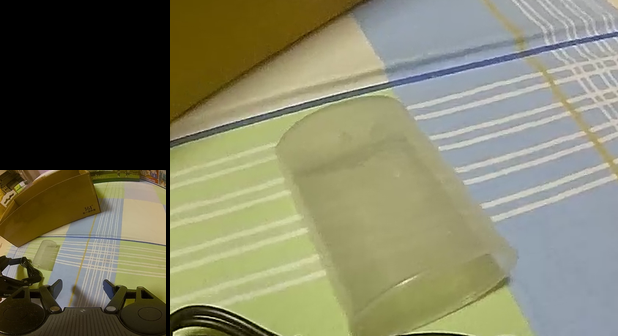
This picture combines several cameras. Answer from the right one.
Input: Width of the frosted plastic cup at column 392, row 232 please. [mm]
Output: 55 millimetres
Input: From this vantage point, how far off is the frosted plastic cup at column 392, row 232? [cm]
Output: 17.4 centimetres from the camera.
